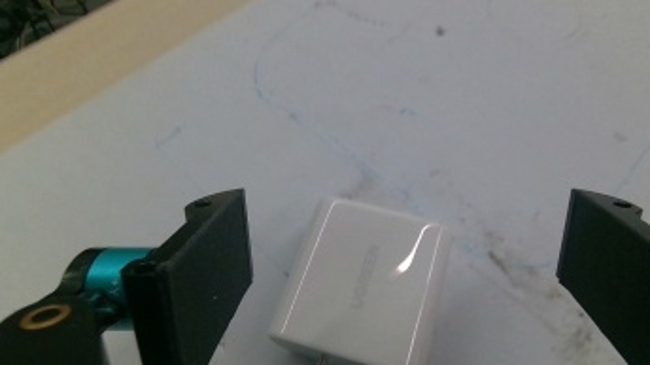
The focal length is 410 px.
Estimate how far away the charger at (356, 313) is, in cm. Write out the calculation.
Real span ≈ 4.4 cm
Edge pixels: (285, 295), (431, 332)
Apparent span = √((431 - 285)² + (332 - 295)²) = 151 px
Distance = focal length × real span / apparent span = 410 × 4.4 / 151 = 11.9 cm
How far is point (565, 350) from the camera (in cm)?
14.0
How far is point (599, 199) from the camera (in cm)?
9.6
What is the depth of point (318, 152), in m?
0.179
